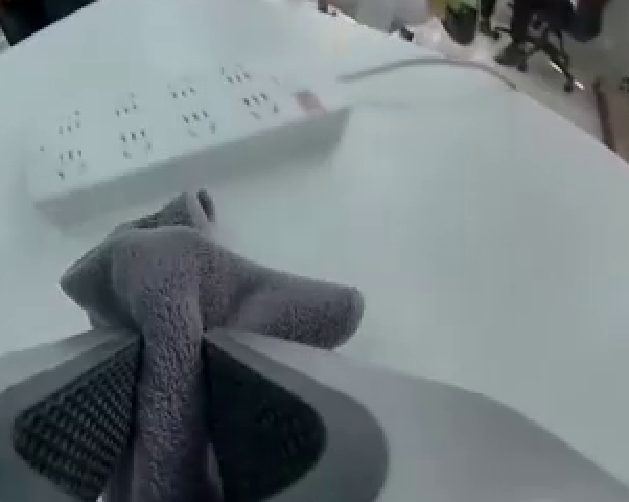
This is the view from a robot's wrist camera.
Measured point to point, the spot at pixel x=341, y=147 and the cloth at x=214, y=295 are 16.6 centimeters apart.
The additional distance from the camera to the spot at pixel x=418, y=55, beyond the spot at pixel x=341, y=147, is 7.6 centimeters.
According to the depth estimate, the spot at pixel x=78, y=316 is 14.6 centimeters from the camera.
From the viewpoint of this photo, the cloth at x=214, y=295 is 10.8 centimeters away.
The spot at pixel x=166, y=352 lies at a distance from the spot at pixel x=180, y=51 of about 30.3 centimeters.
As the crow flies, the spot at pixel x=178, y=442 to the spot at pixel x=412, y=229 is 17.7 centimeters.
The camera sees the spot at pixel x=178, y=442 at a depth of 9.1 centimeters.
